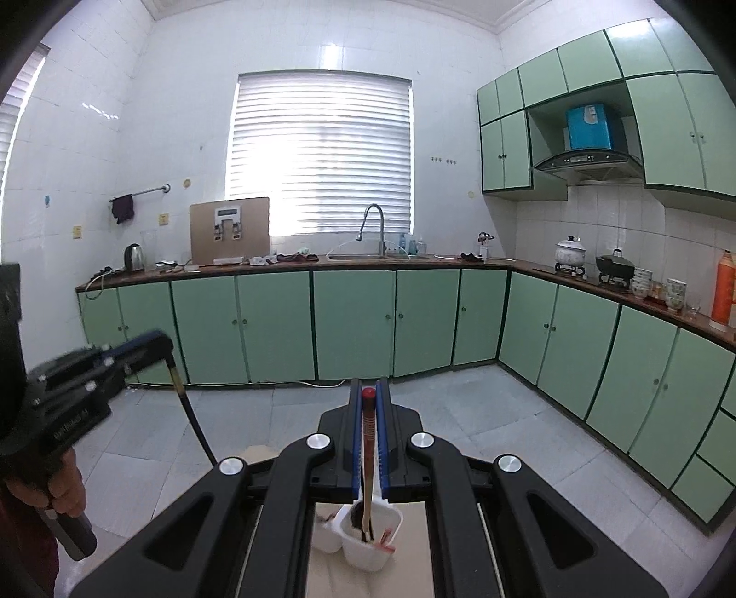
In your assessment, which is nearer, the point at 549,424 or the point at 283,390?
the point at 549,424

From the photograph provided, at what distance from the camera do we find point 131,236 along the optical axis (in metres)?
1.604

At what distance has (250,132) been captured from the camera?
1.680 metres

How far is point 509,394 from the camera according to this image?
163.5 centimetres

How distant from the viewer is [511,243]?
2432mm

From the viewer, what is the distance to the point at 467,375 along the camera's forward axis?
191.6 cm

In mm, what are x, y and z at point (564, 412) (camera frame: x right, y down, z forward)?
(1211, 610, 1360)

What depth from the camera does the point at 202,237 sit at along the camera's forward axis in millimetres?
1529

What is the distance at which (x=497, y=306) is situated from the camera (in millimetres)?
1914

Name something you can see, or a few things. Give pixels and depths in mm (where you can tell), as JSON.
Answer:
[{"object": "red-capped brown chopstick", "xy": [367, 442]}, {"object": "white plastic cups", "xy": [368, 545], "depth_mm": 255}]

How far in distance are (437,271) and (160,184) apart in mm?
2164

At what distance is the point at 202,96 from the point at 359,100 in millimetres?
1285

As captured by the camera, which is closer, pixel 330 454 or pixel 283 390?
pixel 330 454

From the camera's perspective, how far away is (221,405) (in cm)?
147.4

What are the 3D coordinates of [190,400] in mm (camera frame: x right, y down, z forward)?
(-1116, 549, 1467)

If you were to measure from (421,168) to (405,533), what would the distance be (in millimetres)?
2325

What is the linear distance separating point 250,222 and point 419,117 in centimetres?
161.2

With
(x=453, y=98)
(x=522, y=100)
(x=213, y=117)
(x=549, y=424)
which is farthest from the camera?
(x=453, y=98)
